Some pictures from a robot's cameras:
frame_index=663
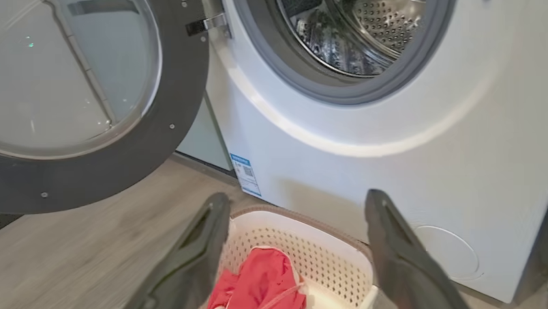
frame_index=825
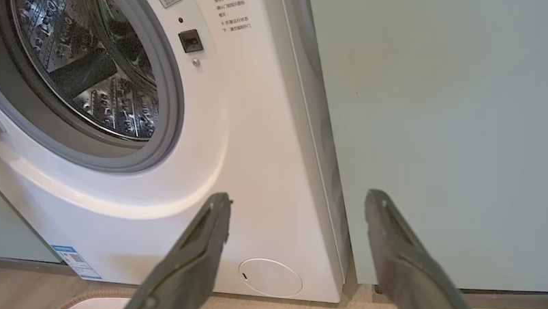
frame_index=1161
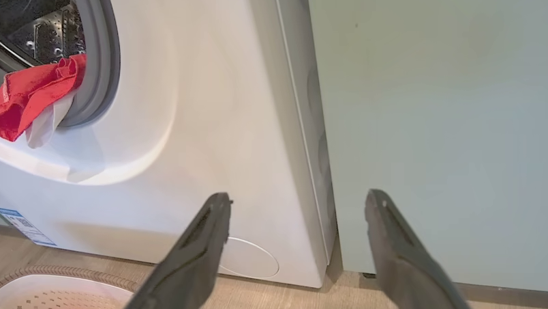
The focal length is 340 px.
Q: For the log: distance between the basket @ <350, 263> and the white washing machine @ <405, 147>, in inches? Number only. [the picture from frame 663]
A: 7.7
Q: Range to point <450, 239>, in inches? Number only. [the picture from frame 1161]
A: 13.4
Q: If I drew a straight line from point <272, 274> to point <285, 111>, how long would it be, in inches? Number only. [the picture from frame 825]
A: 12.3
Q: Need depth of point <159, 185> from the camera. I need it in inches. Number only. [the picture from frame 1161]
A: 16.1
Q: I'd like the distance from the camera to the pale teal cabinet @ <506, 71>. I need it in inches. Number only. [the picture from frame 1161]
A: 8.3
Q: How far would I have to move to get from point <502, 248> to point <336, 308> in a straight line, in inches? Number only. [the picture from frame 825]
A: 11.5
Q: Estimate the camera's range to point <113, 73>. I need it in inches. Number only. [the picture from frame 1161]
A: 13.1
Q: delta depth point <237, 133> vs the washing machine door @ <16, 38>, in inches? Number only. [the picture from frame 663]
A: 10.9
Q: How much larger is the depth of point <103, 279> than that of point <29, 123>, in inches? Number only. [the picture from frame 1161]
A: 2.3
